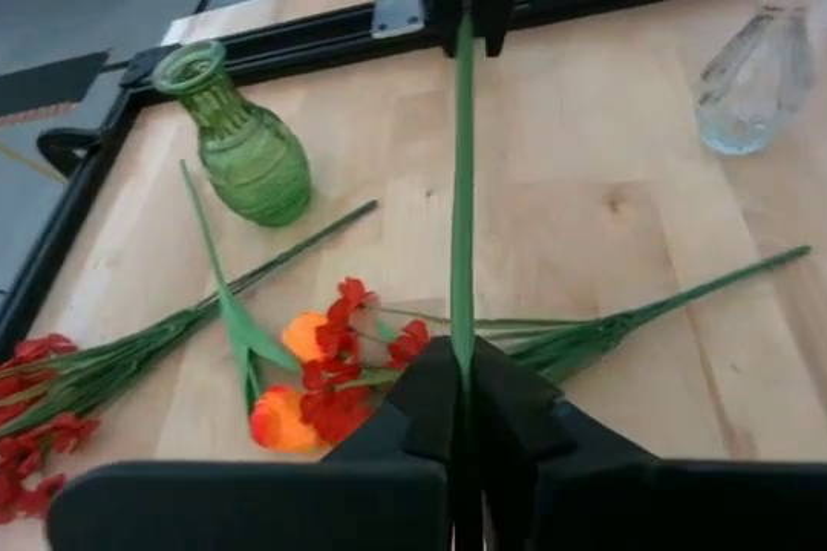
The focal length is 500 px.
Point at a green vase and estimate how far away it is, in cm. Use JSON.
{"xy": [241, 141], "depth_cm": 33.8}
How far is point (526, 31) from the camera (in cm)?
45.9
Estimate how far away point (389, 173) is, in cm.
40.0
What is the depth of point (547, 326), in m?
0.29
